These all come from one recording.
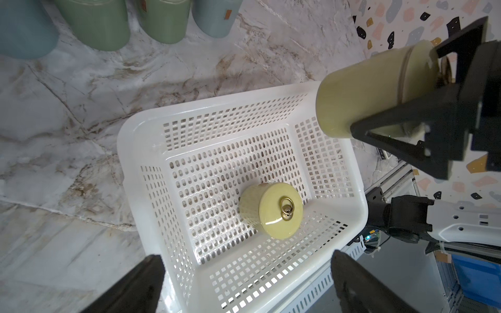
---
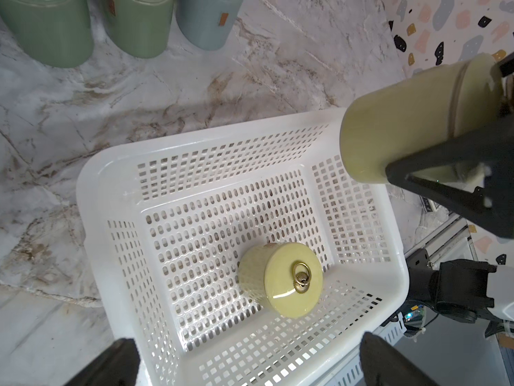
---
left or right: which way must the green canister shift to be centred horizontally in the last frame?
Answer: right
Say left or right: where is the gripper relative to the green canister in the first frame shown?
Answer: right
